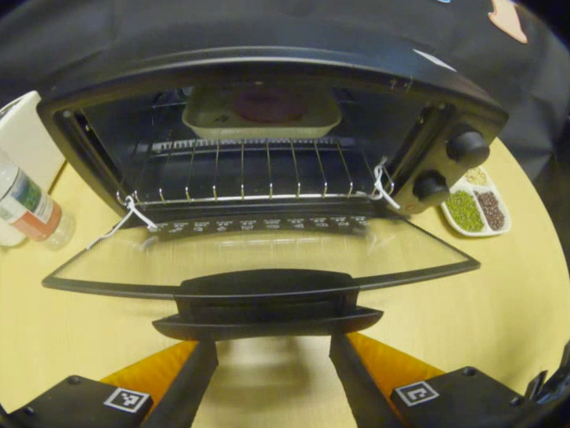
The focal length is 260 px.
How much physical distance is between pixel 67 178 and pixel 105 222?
0.139 metres

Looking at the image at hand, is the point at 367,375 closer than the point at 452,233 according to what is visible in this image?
Yes

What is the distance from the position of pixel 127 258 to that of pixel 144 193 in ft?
0.254

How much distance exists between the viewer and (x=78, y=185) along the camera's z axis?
0.848ft

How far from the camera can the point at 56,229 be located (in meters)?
0.202

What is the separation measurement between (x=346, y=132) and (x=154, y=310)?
0.290 meters

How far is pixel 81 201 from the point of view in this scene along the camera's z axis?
245mm

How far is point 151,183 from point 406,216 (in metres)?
0.281

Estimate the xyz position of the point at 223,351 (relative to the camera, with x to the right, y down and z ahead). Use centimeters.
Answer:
(-4.9, 13.0, 17.6)

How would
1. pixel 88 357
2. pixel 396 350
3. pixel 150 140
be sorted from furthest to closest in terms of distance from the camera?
pixel 150 140
pixel 88 357
pixel 396 350

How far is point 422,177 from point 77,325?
37.1cm

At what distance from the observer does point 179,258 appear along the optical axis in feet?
0.718

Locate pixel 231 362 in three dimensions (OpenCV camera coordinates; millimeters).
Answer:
(-42, 140, 171)

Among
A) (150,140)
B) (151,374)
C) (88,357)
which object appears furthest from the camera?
(150,140)

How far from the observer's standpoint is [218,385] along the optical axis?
0.157 m

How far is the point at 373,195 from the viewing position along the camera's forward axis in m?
0.224

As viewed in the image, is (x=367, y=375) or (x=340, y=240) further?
(x=340, y=240)

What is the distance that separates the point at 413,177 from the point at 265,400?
250mm

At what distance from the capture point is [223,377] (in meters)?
0.162

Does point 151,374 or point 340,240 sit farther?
point 340,240

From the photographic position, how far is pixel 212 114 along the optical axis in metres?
0.246

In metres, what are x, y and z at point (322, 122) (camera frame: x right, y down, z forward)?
(0.041, -0.110, 0.248)

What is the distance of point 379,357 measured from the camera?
0.323 ft
